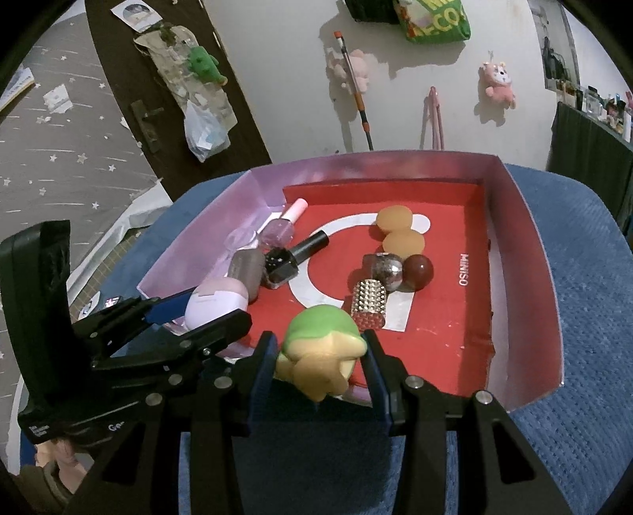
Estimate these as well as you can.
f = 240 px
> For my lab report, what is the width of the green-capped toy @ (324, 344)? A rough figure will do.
roughly 34 millimeters
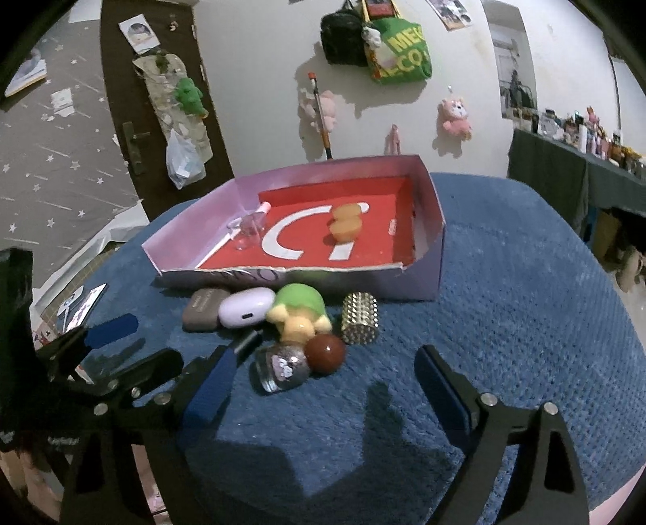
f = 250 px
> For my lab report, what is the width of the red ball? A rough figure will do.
roughly 25 millimeters
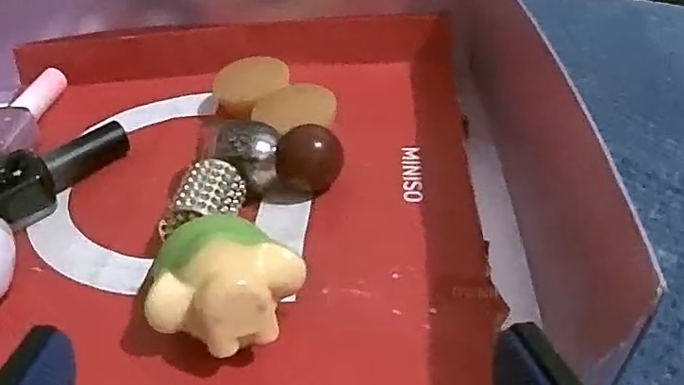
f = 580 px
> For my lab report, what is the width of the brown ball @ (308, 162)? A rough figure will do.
roughly 25 millimeters
